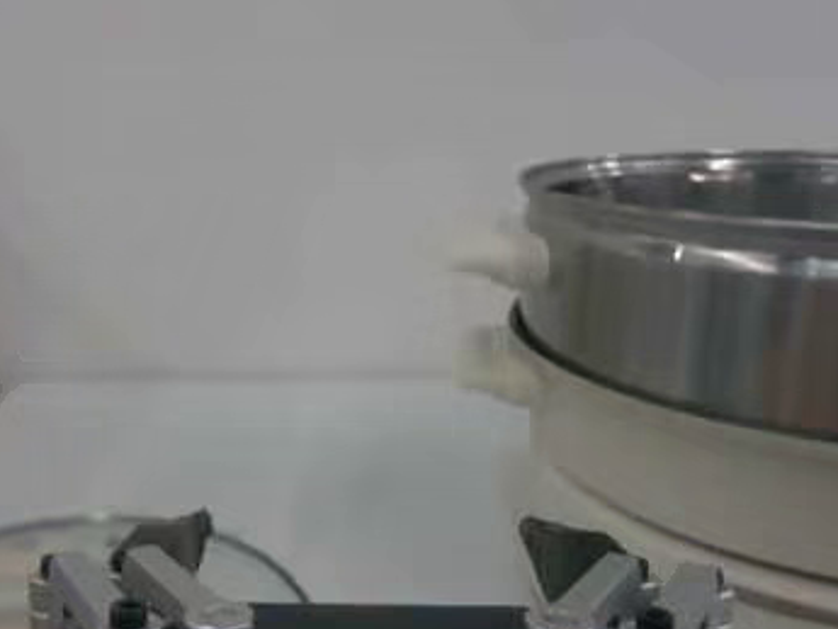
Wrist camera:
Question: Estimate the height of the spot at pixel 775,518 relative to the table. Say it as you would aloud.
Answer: Thirteen centimetres

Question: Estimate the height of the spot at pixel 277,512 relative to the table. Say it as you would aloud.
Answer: Zero centimetres

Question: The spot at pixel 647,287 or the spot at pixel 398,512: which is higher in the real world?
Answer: The spot at pixel 647,287

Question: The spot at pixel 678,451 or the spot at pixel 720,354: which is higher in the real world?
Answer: The spot at pixel 720,354

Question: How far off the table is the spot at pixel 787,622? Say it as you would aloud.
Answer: Nine centimetres

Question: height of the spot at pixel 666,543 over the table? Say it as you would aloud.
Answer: Ten centimetres

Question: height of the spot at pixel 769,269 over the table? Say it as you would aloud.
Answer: Twenty-two centimetres

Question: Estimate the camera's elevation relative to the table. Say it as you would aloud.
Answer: Thirty centimetres

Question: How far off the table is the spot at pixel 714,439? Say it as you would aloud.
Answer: Sixteen centimetres

